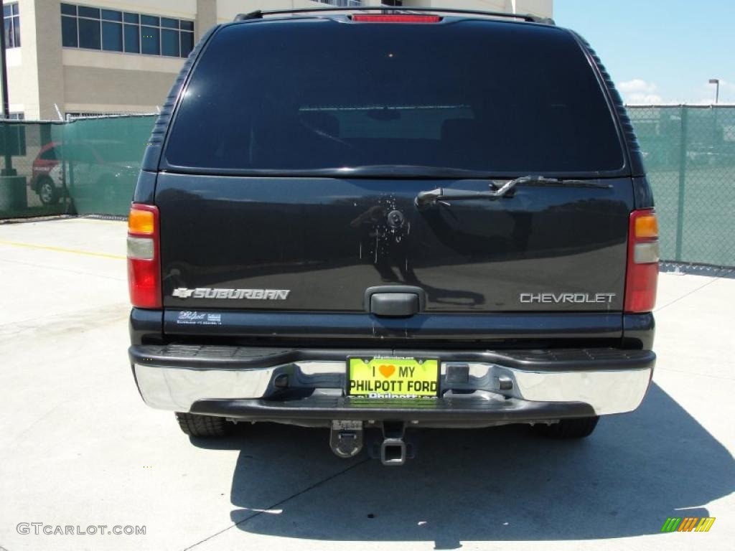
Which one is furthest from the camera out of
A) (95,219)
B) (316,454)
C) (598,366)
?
(95,219)

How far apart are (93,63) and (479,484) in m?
27.9

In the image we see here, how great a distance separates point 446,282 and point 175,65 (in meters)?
30.1

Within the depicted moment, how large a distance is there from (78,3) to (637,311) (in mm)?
28459

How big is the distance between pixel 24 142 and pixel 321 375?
14.5 meters

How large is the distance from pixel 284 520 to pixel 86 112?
27321 millimetres

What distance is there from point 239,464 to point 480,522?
1.31m

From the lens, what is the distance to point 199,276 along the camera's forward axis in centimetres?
312

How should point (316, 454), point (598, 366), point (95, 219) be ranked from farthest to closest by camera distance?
point (95, 219) → point (316, 454) → point (598, 366)

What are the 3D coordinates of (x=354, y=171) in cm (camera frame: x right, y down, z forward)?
(-5, -42, 308)

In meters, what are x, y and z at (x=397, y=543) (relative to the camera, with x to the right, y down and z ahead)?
(0.13, 1.13, 3.22)

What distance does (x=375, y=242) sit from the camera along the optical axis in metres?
3.07

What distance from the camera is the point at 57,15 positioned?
87.5 feet

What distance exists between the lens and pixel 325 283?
10.2 ft

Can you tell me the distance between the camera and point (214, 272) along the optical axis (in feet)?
10.2

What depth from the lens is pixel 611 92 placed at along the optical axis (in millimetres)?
3324

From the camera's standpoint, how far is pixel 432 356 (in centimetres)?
306

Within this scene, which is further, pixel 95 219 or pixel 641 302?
pixel 95 219

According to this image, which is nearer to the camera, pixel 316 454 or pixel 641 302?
pixel 641 302

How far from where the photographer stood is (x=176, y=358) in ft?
9.99

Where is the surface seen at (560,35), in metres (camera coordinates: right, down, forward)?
(0.88, -1.09, 3.49)

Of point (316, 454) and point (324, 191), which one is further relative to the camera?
point (316, 454)

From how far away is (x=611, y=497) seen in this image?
365cm
